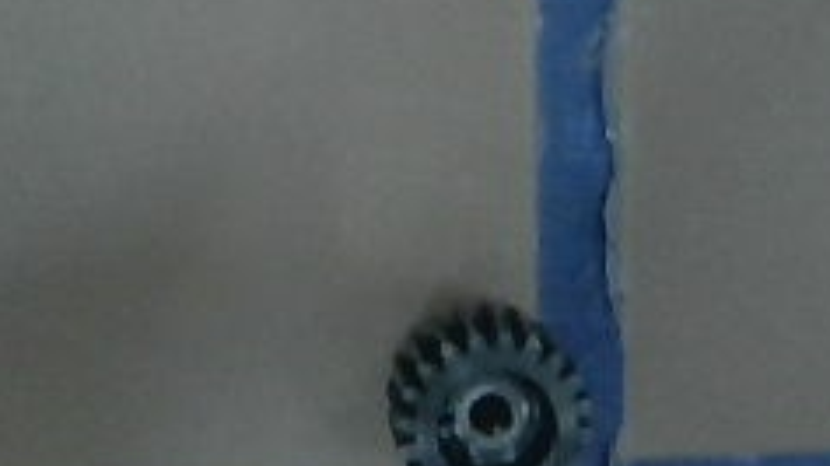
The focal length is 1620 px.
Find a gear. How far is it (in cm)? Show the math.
Location: (485, 397)
Edge pixels: (404, 452), (573, 368)
Size in the image = sqrt((573 - 404)^2 + (452 - 368)^2) = 189 px
Actual size: about 2.1 cm
Distance from the camera = focal length * actual size / size in the image = 1620 * 2.1 / 189 = 18.0 cm
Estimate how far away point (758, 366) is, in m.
0.189
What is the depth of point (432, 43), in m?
0.183
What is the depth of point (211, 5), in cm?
18.2
